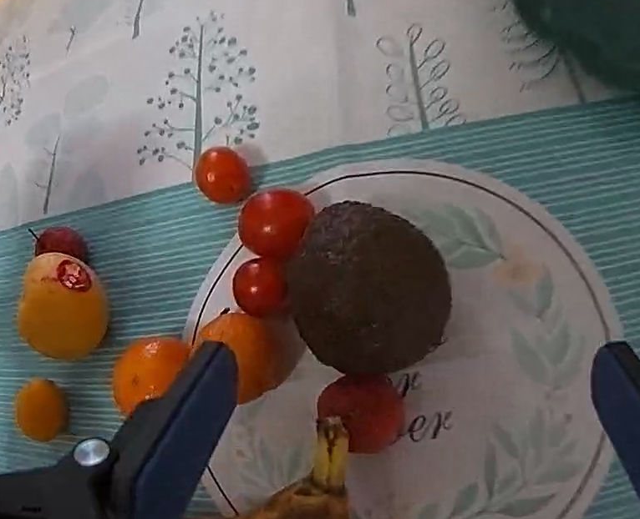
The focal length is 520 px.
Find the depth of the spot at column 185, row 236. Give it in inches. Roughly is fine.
around 11 inches
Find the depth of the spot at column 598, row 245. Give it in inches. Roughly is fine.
around 8 inches
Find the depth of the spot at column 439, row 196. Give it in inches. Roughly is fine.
around 9 inches
